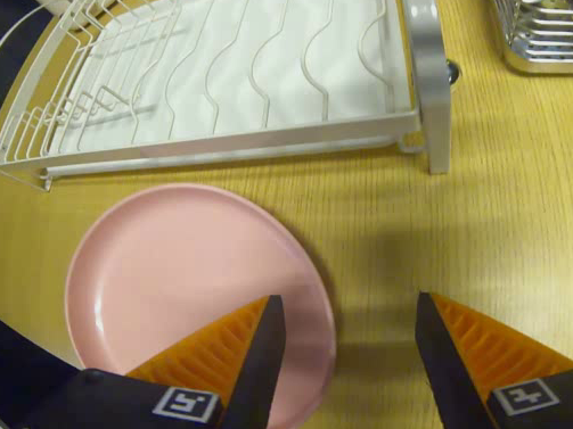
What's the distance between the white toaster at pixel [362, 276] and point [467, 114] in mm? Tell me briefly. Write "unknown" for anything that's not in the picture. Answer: unknown
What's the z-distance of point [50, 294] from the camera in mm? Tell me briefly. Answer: Looks like 321 mm.
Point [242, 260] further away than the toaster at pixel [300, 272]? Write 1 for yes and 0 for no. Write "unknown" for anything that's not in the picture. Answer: unknown
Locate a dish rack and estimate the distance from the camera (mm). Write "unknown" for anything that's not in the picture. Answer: [227, 49], 301 mm
